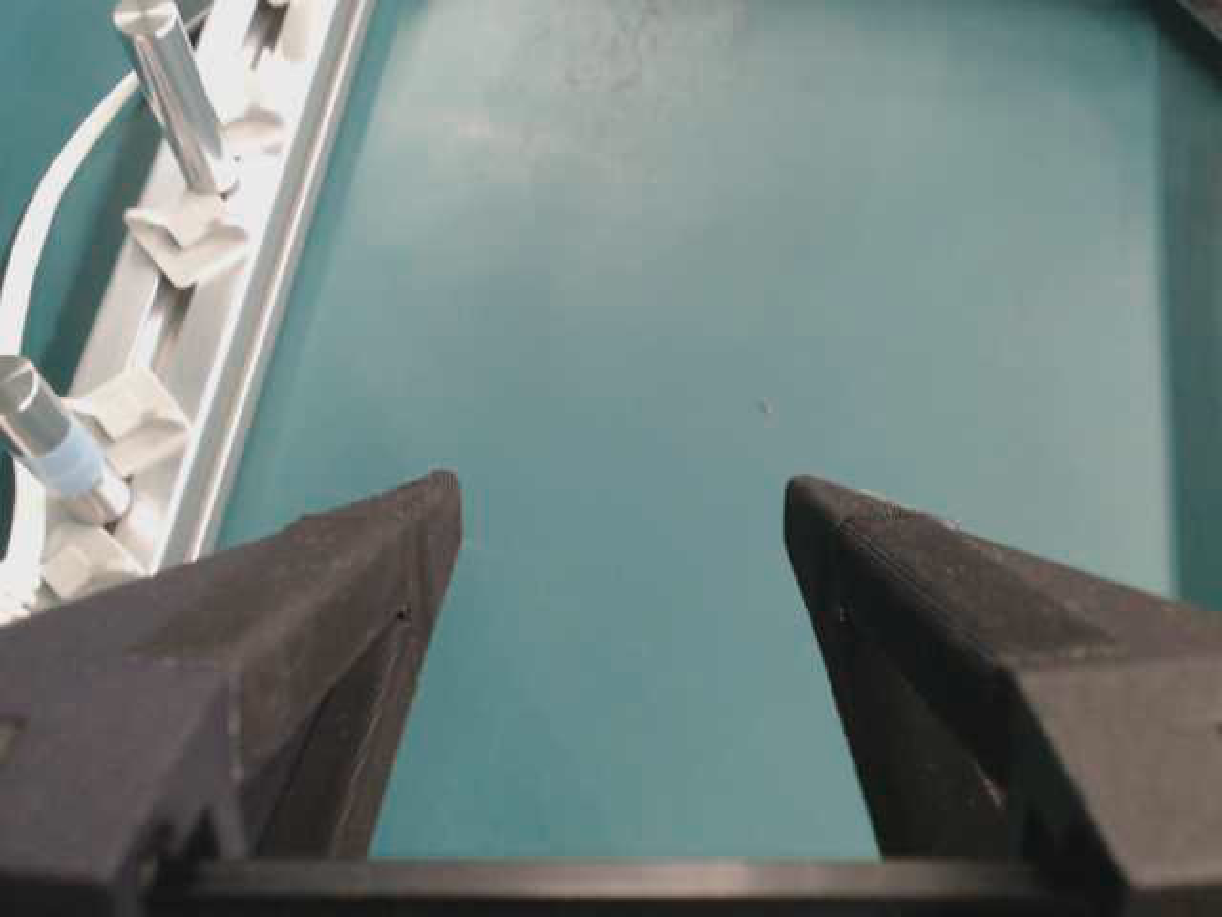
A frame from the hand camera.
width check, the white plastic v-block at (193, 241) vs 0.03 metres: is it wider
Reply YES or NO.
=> NO
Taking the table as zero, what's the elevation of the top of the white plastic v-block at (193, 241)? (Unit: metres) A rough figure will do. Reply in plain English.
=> Its top is 0.04 metres up.
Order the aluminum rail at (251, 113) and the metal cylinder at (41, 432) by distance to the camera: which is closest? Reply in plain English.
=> the metal cylinder
